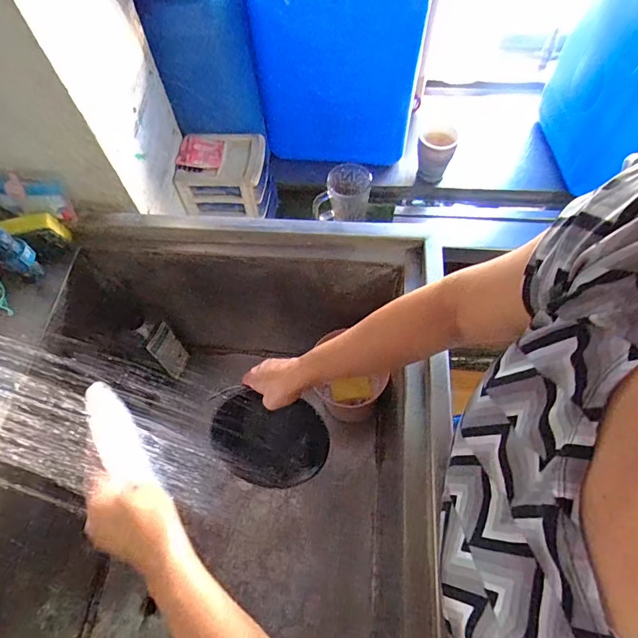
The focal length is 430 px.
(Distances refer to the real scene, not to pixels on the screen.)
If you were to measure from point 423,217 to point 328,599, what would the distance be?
0.828m

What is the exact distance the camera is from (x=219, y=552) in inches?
32.43

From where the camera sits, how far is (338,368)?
0.525 metres

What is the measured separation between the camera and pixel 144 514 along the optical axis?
1.298ft

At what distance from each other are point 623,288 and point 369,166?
35.70 inches

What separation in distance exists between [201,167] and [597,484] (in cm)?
84.4

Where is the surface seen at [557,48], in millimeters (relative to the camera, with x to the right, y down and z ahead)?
(744, -843, 1347)

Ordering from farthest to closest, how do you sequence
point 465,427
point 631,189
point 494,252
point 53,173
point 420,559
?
1. point 494,252
2. point 53,173
3. point 420,559
4. point 465,427
5. point 631,189

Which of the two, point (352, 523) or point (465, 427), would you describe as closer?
point (465, 427)

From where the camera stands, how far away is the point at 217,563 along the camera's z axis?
814mm

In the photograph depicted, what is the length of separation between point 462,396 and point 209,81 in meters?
0.777

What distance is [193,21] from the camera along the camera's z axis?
0.777m

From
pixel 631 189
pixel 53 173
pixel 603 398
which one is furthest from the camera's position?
pixel 53 173

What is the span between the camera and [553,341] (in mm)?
281

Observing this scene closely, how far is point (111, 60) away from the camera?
2.069 ft

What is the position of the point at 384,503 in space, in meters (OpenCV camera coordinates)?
(0.136, 0.382, 0.896)

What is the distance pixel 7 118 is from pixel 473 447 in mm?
695

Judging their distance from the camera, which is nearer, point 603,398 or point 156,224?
point 603,398

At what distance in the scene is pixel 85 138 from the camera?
59.3cm

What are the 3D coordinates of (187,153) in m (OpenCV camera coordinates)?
(-0.267, -0.338, 0.880)

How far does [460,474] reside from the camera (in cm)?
35.8

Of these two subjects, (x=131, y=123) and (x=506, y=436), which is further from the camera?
(x=131, y=123)

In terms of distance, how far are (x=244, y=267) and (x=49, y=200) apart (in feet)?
1.011
